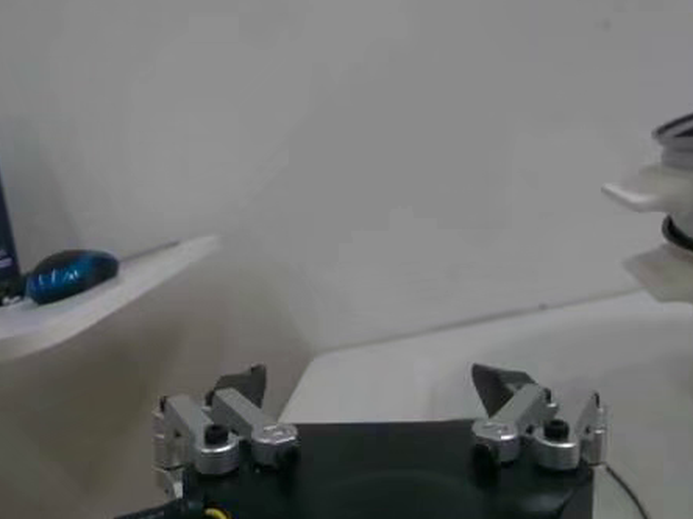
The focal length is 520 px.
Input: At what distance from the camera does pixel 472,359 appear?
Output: around 599 millimetres
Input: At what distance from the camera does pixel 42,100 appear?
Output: around 780 millimetres
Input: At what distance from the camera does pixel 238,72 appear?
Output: around 705 millimetres
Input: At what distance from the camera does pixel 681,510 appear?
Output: around 316 millimetres
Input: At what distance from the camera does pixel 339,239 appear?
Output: around 727 millimetres
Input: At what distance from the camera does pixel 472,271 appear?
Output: around 699 millimetres
